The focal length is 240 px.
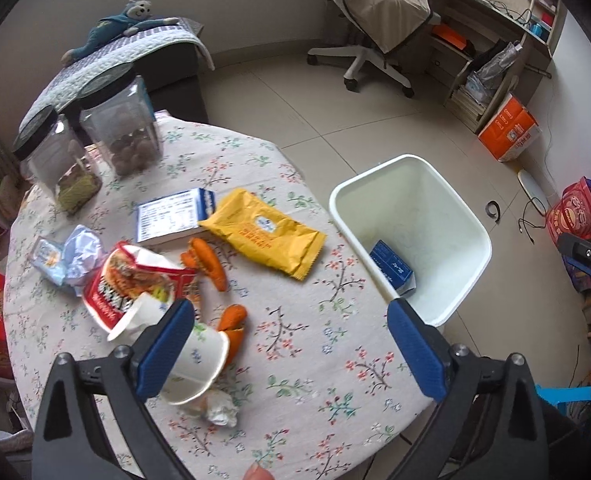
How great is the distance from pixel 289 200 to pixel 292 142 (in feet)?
1.633

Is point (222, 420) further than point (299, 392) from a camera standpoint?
No

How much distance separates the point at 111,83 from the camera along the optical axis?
0.580 feet

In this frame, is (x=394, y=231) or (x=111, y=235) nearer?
(x=111, y=235)

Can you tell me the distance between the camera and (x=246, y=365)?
0.211 m

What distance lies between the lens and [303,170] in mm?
669

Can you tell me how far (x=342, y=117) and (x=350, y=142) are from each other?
0.147 meters

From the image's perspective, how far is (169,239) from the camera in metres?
0.257

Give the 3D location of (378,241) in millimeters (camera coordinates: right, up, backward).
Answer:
(185, -4, -512)

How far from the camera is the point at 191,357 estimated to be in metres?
0.151

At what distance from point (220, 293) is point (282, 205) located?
0.129m

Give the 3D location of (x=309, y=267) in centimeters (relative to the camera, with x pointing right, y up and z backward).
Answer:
(1.5, -2.9, -25.3)

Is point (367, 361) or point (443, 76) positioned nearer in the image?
point (367, 361)

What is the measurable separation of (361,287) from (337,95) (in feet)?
3.057

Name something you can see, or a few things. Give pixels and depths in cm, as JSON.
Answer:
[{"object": "crinkled yellow snack bag", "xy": [269, 233], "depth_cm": 26.8}, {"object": "torn red-and-white noodle wrapper", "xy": [137, 285], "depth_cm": 17.7}, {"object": "crumpled white wad", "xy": [222, 412], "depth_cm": 16.4}, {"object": "round tabletop", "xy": [339, 363], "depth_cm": 21.7}, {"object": "flat blue-and-white carton", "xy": [172, 219], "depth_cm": 25.5}, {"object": "white paper cup", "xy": [201, 363], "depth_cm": 15.5}]

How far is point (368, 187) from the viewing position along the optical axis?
347 millimetres

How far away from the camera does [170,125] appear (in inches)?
13.90

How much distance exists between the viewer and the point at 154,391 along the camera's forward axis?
0.061 meters
